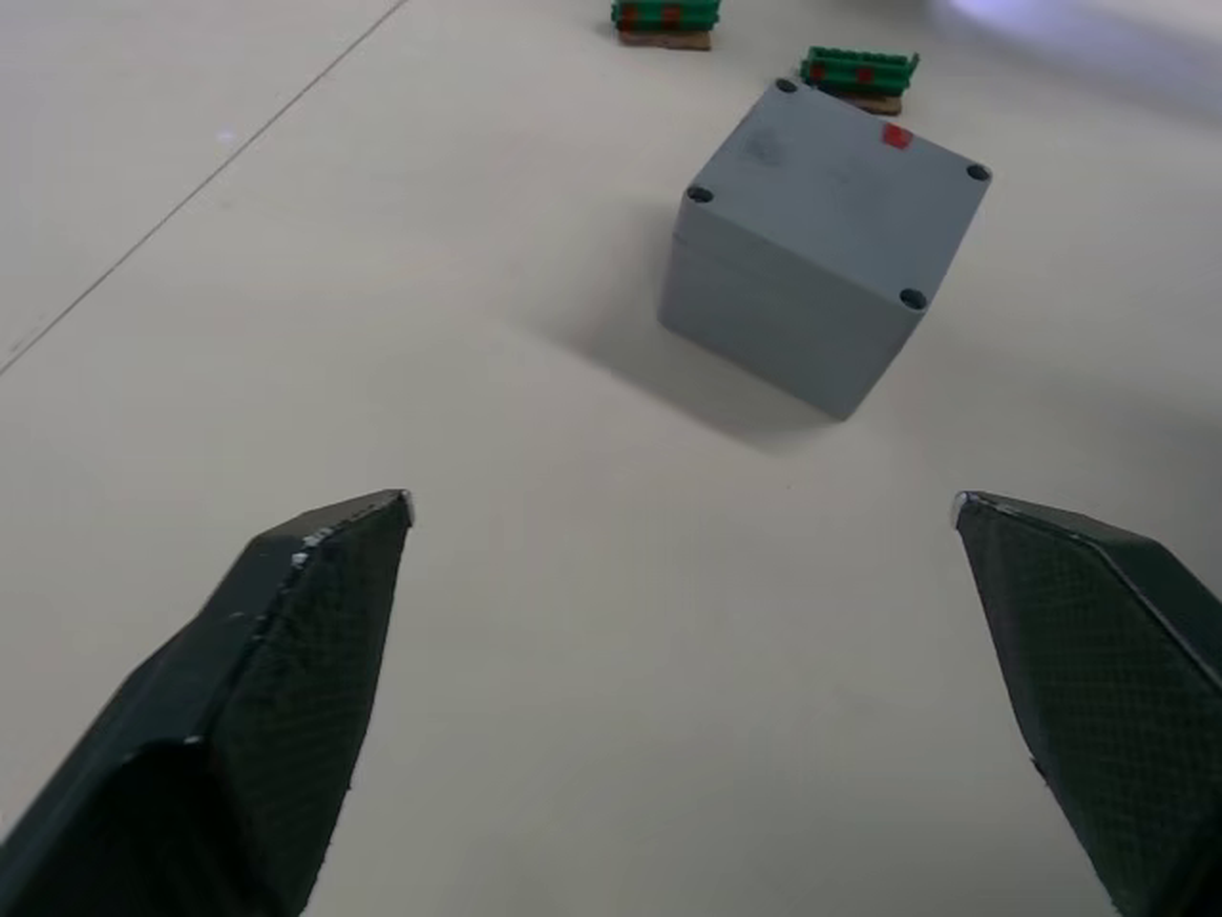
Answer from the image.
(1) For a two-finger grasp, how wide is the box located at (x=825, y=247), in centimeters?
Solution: Somewhere near 7.8 cm.
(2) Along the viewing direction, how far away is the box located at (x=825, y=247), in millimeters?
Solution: Its depth is about 221 mm.
